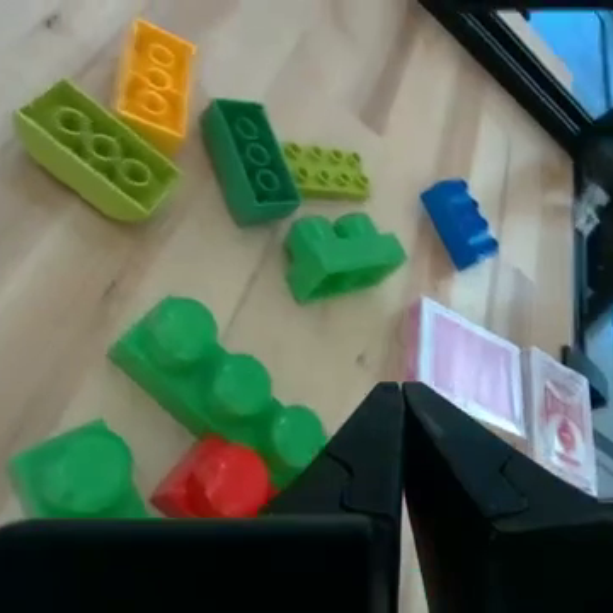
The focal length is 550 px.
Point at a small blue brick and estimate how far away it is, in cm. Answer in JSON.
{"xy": [460, 223], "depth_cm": 39.4}
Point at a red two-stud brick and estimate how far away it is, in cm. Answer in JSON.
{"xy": [213, 486], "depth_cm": 20.0}
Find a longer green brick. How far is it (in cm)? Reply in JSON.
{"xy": [206, 383], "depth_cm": 22.1}
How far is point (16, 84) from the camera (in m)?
0.247
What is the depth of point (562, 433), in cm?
37.4
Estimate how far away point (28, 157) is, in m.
0.237
